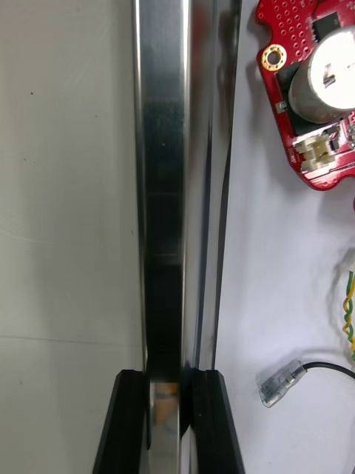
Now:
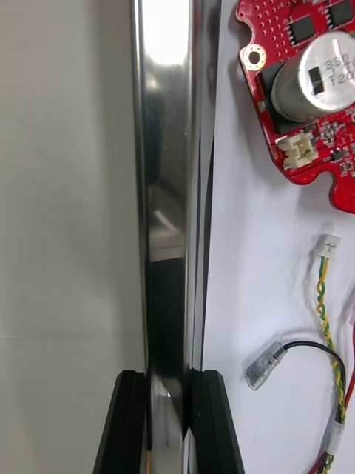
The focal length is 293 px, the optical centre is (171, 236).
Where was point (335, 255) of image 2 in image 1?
out of view
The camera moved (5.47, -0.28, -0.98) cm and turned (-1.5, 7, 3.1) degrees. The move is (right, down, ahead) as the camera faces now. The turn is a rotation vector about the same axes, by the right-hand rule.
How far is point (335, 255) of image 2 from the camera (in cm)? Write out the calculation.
In image 1: out of view, so can't triangulate
Depth by eye ~ 12.1 cm
